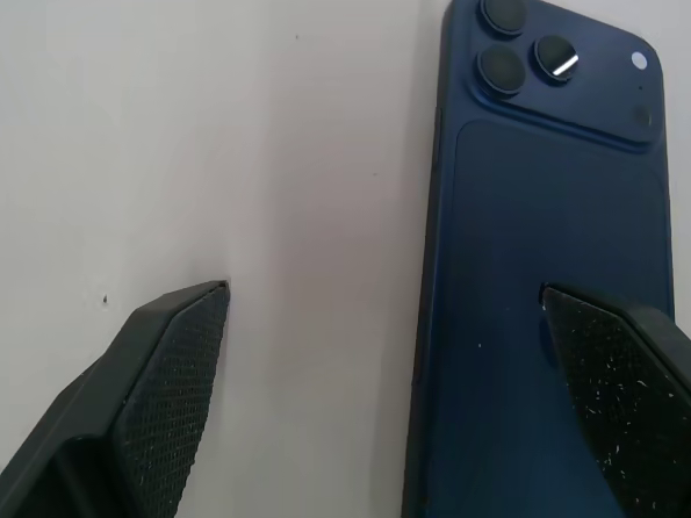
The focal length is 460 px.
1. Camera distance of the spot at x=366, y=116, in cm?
12.0
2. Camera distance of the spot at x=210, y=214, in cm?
10.5
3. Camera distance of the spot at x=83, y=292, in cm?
9.6
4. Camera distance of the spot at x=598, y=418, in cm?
7.7
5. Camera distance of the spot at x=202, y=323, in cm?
8.4
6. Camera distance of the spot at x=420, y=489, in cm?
9.4
